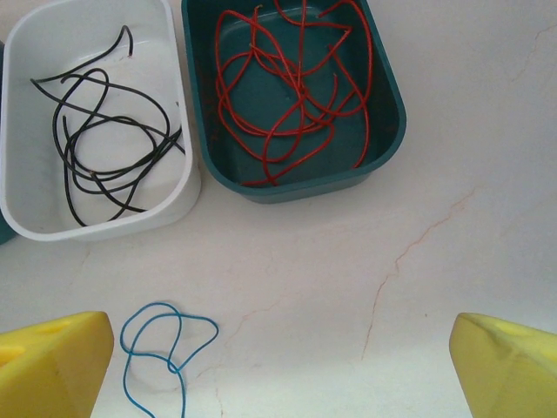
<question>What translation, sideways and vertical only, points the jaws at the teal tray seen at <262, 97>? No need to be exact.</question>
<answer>Left 2 cm, then up 2 cm</answer>
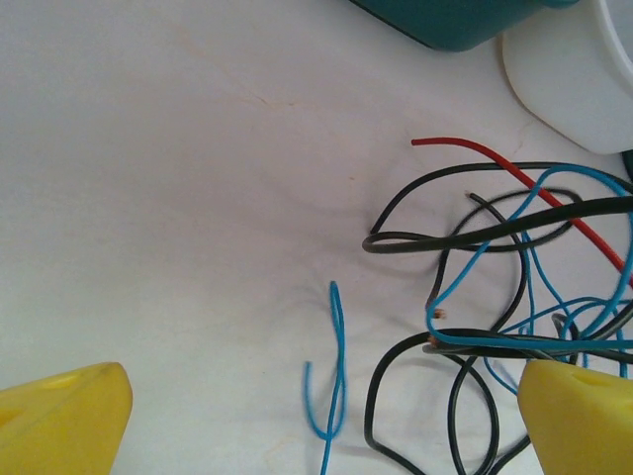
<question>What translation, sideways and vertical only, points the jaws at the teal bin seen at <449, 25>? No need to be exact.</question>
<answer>Right 6 cm, then up 8 cm</answer>
